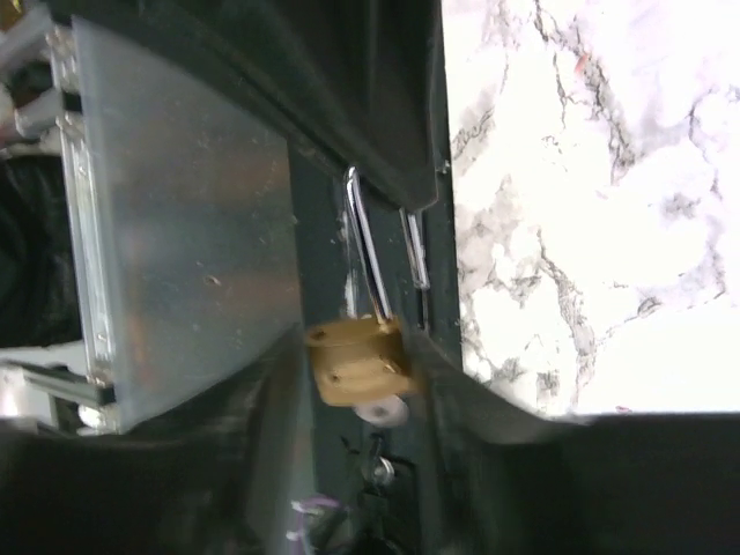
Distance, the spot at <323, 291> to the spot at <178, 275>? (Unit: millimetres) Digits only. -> 227
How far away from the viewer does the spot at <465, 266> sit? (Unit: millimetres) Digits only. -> 337
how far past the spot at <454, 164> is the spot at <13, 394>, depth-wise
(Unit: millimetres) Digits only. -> 453
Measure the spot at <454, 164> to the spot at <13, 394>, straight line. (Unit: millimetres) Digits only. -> 875
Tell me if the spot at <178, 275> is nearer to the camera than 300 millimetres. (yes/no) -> no
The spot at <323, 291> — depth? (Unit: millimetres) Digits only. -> 414
